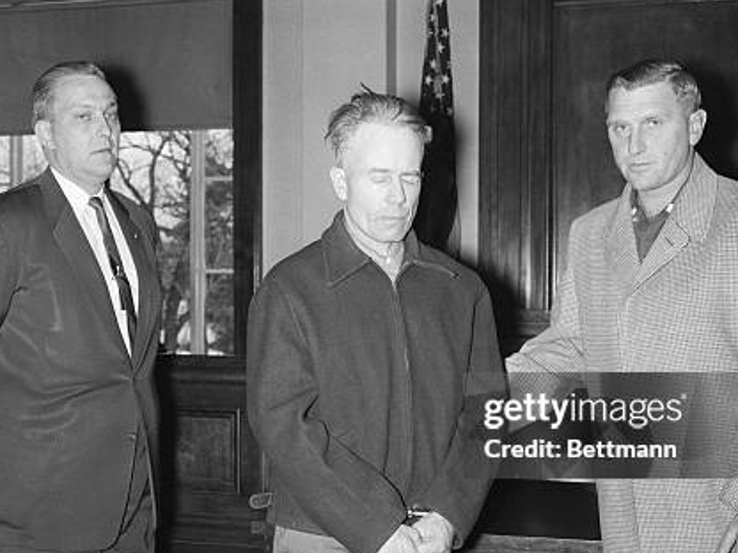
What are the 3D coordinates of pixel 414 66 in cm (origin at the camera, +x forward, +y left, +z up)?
(512, -22, 100)

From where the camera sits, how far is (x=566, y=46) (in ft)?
16.5

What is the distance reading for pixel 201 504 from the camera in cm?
411

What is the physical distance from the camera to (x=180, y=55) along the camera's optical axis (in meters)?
5.82

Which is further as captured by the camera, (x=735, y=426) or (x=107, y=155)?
(x=107, y=155)

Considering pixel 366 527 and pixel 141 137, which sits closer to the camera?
pixel 366 527

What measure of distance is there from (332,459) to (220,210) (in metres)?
5.24

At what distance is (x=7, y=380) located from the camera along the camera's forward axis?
2248mm

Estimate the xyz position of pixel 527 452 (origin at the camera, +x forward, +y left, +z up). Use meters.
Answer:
(2.18, -0.32, -0.36)

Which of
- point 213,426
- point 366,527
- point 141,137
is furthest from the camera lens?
point 141,137

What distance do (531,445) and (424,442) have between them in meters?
0.40

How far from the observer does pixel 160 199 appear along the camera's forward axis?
22.7ft

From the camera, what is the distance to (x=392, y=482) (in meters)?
1.76

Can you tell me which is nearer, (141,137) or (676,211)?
(676,211)

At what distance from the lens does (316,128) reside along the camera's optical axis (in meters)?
4.75

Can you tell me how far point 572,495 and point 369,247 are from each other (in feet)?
3.92

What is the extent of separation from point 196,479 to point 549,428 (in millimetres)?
1819

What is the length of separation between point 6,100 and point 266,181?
209 centimetres

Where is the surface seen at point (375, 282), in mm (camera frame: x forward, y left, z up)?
(1793, -10, -11)

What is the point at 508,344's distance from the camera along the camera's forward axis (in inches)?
190

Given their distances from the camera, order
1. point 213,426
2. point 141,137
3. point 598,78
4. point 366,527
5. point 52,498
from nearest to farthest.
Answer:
point 366,527 < point 52,498 < point 213,426 < point 598,78 < point 141,137

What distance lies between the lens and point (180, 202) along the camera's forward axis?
688 cm

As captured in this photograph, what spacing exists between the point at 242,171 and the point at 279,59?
0.53m
